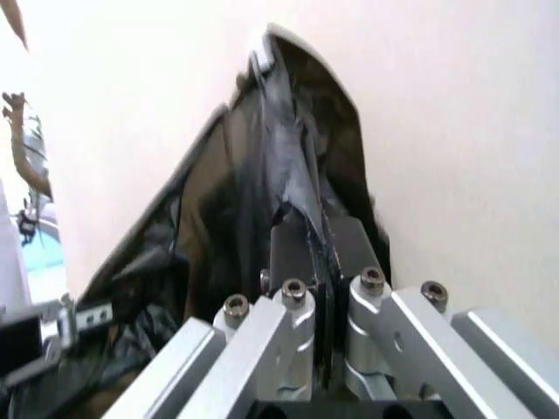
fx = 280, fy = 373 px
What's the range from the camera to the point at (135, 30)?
I'd say 45.0 centimeters.
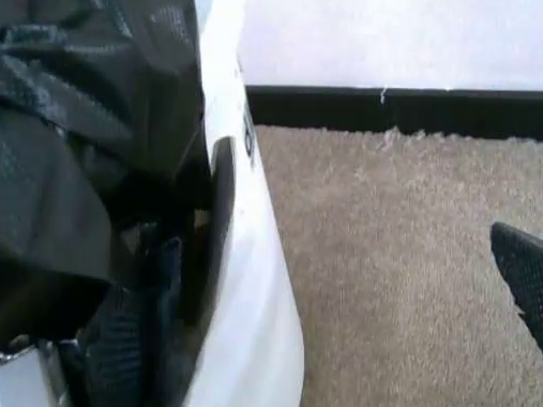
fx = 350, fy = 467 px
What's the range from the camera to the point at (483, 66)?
I'd say 39.1 centimeters.
